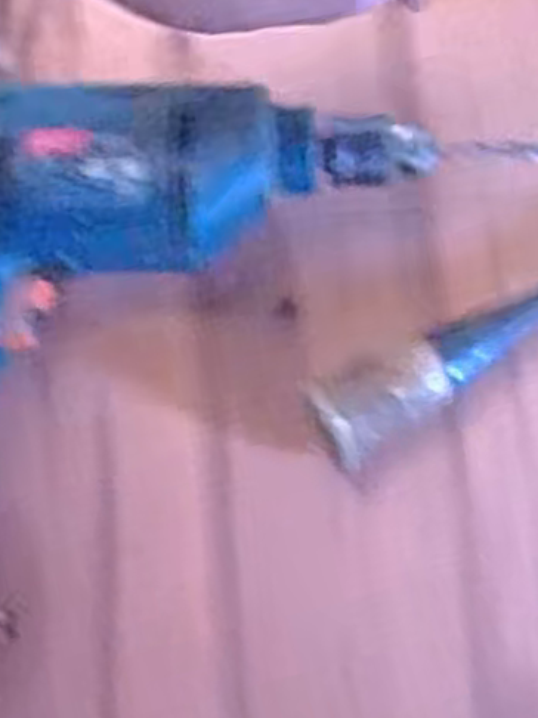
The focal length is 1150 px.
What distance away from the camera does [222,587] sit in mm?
505

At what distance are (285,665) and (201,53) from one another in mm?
296

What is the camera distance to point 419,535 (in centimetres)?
50.3

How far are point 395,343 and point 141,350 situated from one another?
4.46 inches

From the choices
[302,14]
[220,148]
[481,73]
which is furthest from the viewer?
[481,73]

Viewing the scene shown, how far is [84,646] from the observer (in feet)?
1.651

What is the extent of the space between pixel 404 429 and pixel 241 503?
7.9 centimetres

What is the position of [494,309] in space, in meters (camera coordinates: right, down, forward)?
(0.103, -0.022, 0.521)

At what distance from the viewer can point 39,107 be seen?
0.505 metres

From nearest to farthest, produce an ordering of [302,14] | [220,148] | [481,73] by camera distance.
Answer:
[302,14] < [220,148] < [481,73]

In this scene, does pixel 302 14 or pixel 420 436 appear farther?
pixel 420 436

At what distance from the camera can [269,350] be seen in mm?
512

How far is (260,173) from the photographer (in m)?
0.499

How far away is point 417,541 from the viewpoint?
503mm

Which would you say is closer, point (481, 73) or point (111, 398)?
point (111, 398)

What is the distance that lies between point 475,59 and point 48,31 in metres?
0.209

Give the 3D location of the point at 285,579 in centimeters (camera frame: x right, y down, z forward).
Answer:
(0.8, 9.8, 50.3)

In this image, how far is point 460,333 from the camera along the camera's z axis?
1.656ft

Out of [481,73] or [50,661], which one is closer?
[50,661]

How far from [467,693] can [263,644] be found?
3.61 inches

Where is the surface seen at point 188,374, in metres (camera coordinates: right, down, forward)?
(-0.036, 0.007, 0.510)

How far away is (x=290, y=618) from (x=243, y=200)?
0.604 ft

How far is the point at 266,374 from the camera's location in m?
0.508
